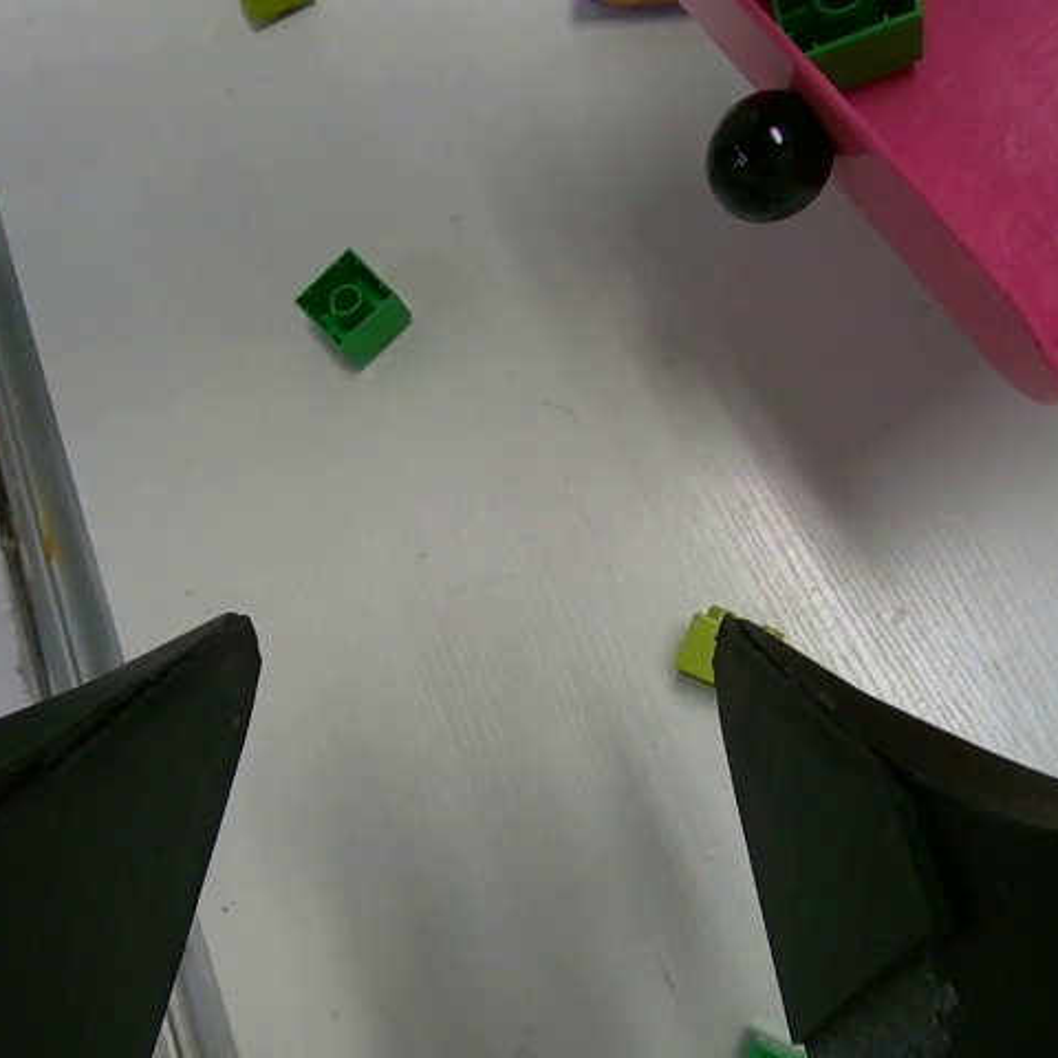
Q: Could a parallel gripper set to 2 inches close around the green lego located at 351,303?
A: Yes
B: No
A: A
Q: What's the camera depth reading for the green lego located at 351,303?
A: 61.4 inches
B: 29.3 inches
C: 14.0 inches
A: C
